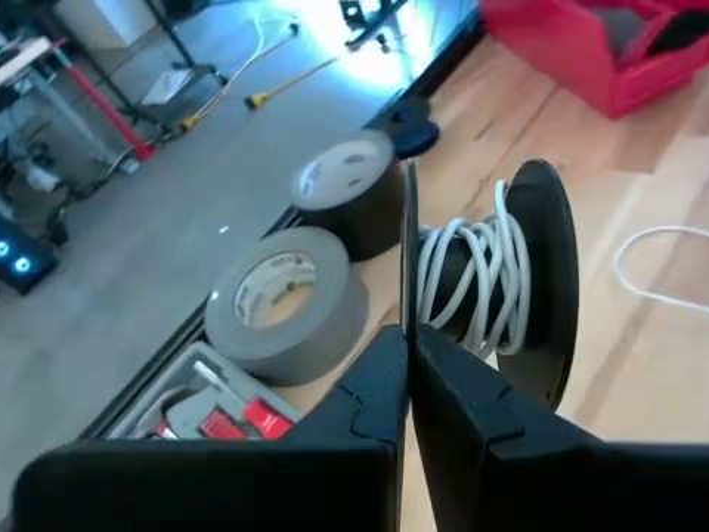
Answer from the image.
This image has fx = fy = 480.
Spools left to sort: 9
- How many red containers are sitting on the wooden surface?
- There is one red container on the wooden surface.
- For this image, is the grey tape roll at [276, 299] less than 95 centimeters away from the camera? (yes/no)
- yes
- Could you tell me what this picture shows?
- A dark gripper reaches over a wooden work surface, with a black spool of white cord between or beside its fingers, rolls of tape, a small grey bin and a red container nearby, and a cluttered floor beyond.
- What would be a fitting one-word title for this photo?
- Workbench
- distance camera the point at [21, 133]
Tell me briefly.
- Roughly 305.8 centimeters from the viewpoint.
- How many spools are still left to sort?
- There are 9 spools left to sort.
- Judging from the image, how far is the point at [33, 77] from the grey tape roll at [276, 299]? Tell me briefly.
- About 305.0 centimeters, straight-line.
